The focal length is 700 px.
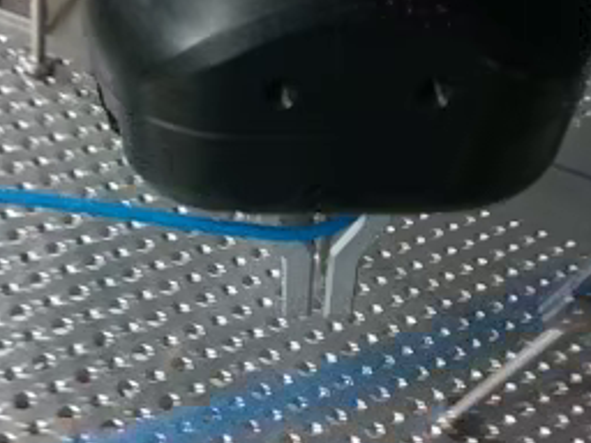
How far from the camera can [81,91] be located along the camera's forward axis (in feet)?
1.387

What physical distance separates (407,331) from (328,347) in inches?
1.93

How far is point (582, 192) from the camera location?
50.0cm

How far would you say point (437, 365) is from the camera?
0.380 meters

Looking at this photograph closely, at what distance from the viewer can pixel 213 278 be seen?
369 millimetres

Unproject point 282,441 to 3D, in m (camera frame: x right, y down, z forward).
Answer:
(-0.006, 0.104, 0.327)

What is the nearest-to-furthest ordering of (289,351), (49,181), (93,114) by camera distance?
(289,351), (49,181), (93,114)

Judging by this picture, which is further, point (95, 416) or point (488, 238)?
point (488, 238)

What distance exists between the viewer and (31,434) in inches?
11.54

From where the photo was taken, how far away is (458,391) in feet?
1.221

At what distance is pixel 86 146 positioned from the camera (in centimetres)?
39.8

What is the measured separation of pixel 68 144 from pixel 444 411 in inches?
9.89

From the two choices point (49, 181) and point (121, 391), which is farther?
point (49, 181)

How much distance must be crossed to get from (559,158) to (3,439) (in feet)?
1.345

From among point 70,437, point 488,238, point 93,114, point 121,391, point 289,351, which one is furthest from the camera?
point 488,238

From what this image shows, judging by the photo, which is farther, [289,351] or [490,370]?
[490,370]

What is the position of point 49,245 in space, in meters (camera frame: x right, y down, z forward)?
(-0.125, 0.012, 0.353)

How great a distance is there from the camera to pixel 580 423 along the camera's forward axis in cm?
38.1

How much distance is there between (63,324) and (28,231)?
0.056 meters

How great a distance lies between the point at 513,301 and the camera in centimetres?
42.1

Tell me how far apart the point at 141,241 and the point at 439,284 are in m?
0.173

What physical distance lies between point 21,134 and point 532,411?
317 millimetres

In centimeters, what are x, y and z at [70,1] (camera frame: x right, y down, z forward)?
(-14.8, -14.5, 46.5)
